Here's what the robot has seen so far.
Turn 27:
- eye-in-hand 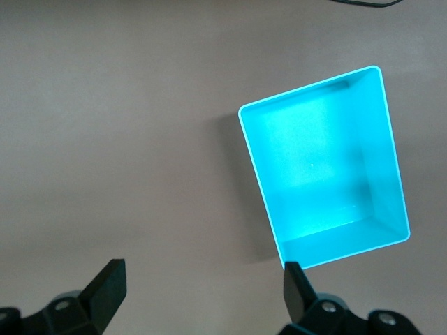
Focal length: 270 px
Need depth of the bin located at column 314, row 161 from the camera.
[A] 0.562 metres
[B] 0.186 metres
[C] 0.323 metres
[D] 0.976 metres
A
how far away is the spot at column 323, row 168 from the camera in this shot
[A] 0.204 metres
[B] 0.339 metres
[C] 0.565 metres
C
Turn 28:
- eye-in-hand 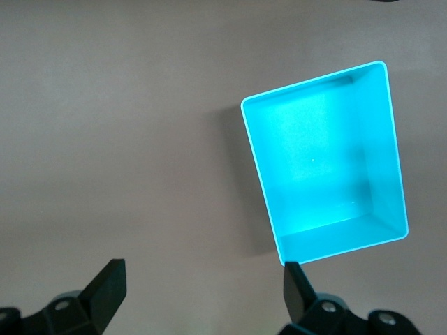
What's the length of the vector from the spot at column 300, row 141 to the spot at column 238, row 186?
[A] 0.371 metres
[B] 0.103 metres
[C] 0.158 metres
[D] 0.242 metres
C
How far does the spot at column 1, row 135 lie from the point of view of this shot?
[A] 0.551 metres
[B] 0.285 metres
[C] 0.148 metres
A
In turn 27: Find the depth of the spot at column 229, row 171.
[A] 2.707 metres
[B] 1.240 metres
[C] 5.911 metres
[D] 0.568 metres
D
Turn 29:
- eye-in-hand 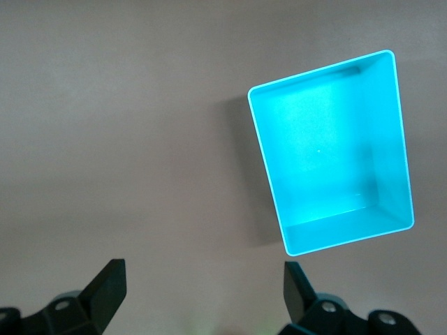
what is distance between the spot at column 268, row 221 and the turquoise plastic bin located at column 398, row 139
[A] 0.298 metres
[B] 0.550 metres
A
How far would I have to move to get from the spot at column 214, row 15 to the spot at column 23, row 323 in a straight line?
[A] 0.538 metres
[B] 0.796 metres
A
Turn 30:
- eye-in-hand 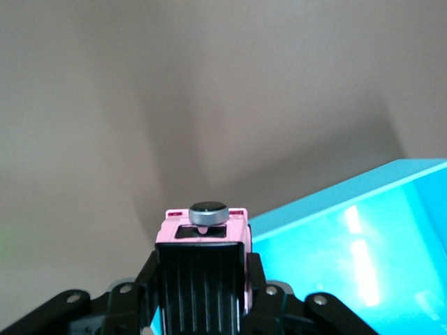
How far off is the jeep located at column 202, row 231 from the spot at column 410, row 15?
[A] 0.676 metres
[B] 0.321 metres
B
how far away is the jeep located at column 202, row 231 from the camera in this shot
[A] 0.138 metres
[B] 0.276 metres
A
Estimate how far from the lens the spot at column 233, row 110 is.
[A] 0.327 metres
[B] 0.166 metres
A
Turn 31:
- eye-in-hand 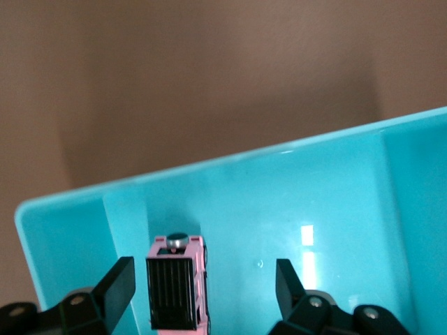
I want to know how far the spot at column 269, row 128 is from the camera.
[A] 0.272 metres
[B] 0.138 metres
A
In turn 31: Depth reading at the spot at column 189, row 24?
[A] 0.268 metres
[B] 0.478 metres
A
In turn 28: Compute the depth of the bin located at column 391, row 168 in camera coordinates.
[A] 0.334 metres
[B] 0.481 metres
B
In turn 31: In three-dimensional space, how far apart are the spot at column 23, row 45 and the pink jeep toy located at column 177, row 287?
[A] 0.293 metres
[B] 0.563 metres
A
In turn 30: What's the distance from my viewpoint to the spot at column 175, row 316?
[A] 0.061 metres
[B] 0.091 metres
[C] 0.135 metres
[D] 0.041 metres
C
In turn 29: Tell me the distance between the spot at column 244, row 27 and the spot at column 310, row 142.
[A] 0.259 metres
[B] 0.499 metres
A
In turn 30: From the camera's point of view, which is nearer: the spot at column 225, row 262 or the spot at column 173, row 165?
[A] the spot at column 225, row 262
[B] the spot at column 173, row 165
A
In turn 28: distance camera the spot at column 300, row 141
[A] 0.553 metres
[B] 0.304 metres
A
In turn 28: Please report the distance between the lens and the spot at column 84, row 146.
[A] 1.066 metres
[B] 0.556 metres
B
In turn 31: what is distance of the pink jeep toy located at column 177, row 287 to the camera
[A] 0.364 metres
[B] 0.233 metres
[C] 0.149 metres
B
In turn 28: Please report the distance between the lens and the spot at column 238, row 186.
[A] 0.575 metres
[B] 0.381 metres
A
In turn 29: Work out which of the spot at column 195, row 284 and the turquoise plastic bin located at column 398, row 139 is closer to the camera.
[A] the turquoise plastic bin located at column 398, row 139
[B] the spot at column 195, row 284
A
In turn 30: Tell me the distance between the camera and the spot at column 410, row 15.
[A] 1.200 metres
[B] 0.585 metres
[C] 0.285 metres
C
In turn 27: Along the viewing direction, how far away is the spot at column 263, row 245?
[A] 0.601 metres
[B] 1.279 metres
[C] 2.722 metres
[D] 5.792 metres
A
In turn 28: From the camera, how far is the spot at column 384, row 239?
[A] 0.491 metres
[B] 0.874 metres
A
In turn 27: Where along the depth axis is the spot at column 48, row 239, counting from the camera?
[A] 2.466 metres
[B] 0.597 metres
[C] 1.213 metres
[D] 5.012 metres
B
